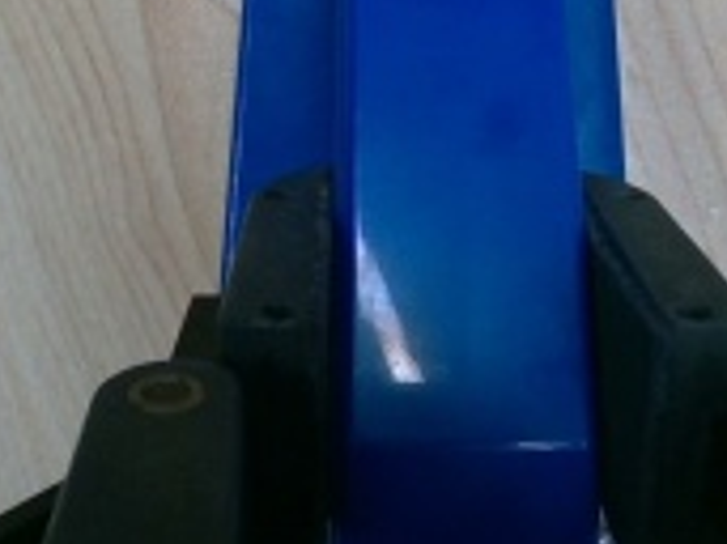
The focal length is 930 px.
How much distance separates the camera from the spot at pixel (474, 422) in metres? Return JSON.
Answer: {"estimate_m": 0.083}
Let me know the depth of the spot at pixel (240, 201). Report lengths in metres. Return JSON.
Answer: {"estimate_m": 0.124}
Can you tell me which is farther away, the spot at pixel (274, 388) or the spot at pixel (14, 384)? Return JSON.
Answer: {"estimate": "spot at pixel (14, 384)"}
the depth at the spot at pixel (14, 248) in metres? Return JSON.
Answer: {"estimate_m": 0.138}
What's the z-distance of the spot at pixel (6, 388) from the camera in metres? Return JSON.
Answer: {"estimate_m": 0.139}
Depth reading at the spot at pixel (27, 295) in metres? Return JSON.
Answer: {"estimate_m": 0.139}
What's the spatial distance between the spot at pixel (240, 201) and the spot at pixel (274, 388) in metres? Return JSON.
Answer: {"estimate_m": 0.054}
